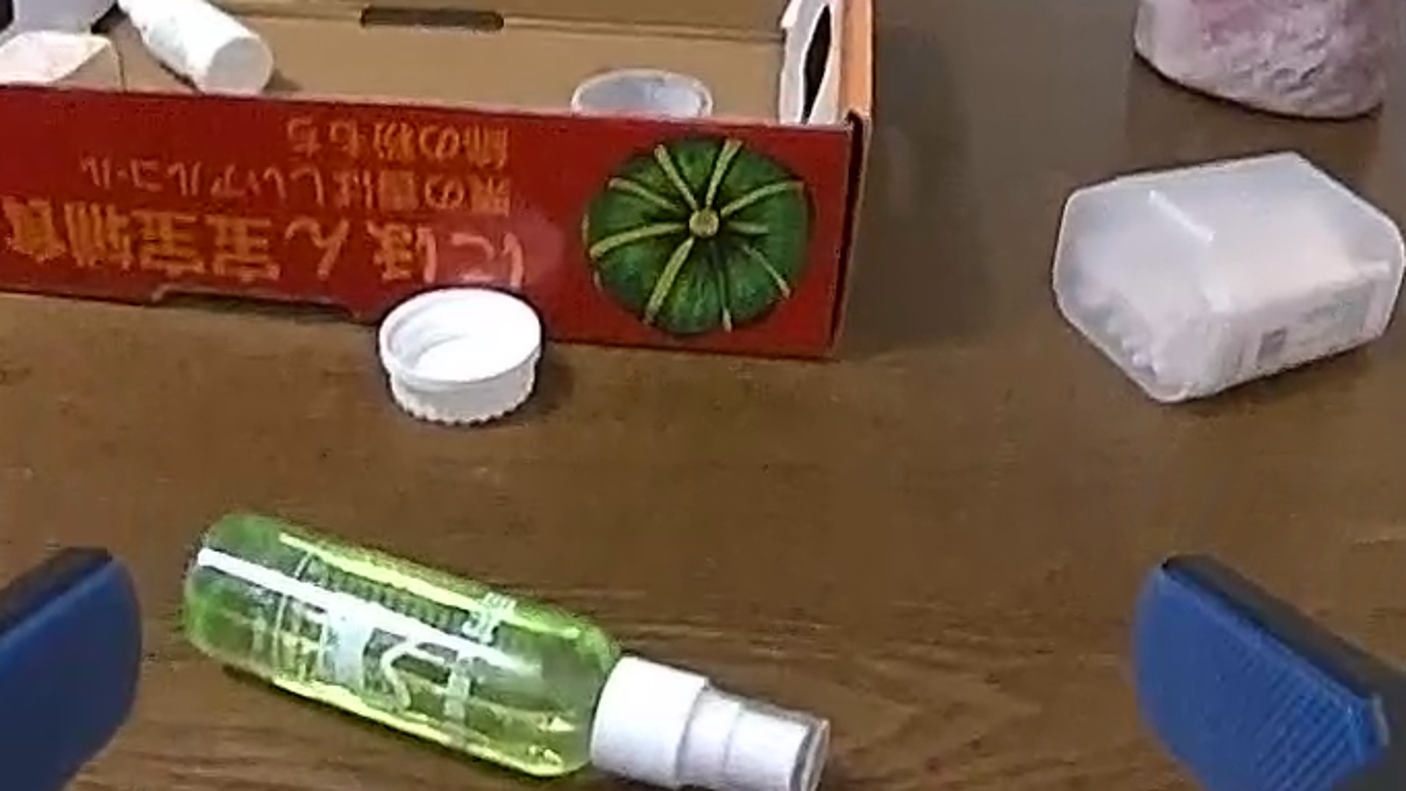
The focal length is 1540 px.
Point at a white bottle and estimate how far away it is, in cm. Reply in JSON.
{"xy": [197, 38], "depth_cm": 55.4}
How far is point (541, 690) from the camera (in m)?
0.277
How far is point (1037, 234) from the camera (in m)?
0.489
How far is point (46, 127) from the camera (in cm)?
40.9
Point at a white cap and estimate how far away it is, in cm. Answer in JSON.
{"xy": [459, 358], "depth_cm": 39.4}
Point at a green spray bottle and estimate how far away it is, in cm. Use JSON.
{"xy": [465, 647], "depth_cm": 28.3}
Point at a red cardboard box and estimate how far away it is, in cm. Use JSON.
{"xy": [310, 234], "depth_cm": 41.8}
